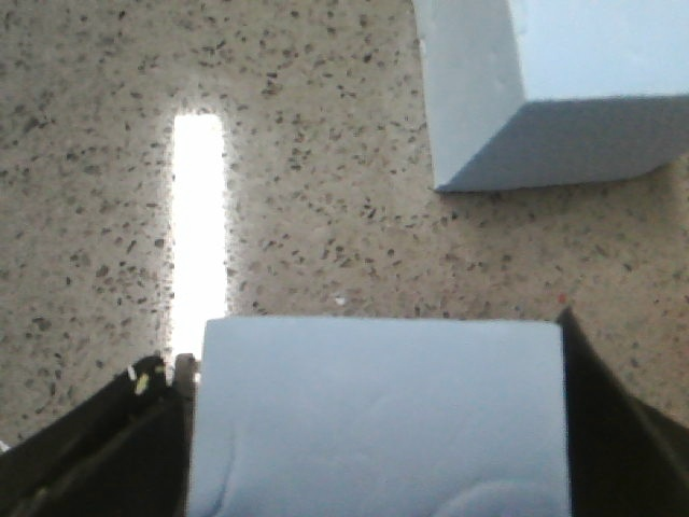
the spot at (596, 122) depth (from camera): 4.1 in
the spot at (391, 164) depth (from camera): 5.9 in
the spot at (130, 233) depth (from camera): 5.5 in
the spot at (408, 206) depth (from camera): 5.9 in
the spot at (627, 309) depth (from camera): 5.9 in
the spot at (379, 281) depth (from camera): 5.7 in
